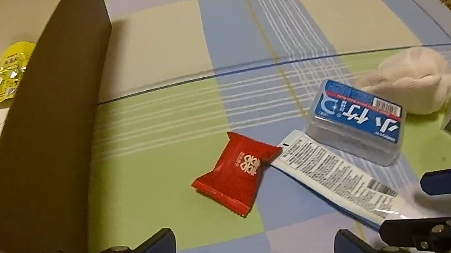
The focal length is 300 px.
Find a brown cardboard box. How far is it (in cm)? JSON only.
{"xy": [56, 129], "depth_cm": 18.6}
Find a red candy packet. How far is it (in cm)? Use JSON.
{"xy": [237, 172], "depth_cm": 22.5}
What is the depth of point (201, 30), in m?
0.352
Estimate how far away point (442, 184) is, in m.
0.190
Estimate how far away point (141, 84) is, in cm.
30.2
